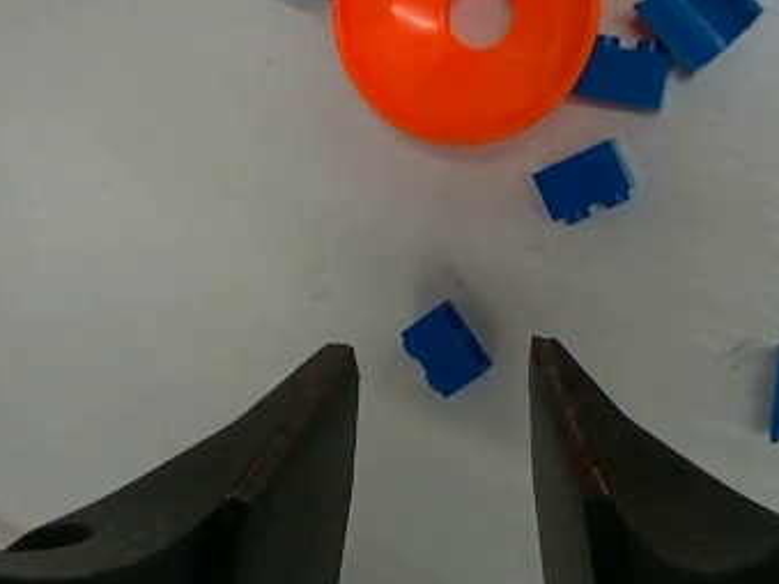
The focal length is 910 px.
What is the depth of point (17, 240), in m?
0.210
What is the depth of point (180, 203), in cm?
19.6
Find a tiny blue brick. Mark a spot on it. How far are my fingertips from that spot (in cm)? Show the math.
Where the fingertips would meet: pixel (441, 361), depth ≈ 14.9 cm
Tiny blue brick: pixel (446, 348), depth ≈ 17.7 cm
Ahead = object depth − fingertip depth = 17.7 − 14.9 = 2.8 cm
Right of the fingertips ≈ 0.0 cm
Down from the fingertips ≈ 0.1 cm
Distance = √(ahead² + right² + down²) = √(2.8² + 0.0² + 0.1²) = 2.8 cm
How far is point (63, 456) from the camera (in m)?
0.216
